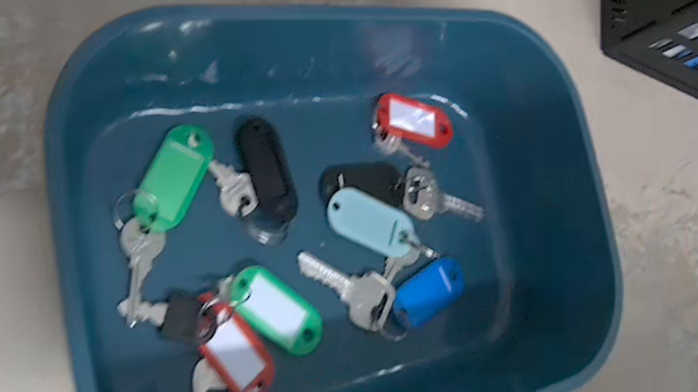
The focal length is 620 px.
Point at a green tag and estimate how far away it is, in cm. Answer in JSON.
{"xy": [186, 152], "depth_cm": 26.9}
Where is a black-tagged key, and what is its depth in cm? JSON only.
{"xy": [375, 179], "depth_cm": 31.3}
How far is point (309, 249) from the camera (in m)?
0.292
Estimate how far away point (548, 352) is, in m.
0.296
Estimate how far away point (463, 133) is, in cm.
34.4
